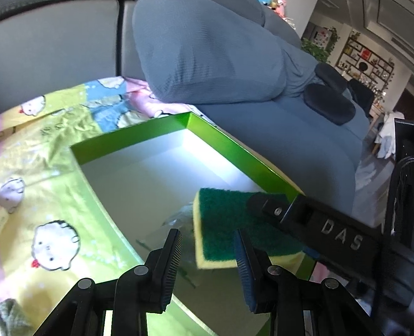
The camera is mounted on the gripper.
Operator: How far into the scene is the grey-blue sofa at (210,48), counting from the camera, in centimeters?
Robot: About 42.8 centimeters.
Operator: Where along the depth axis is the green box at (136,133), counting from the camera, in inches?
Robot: About 9.5 inches.
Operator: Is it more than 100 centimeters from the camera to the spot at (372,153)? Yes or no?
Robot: Yes.
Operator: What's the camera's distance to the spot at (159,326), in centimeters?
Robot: About 13.1 centimeters.
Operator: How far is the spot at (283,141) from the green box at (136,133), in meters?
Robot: About 0.409 meters.
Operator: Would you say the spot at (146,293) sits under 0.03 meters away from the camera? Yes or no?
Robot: No.
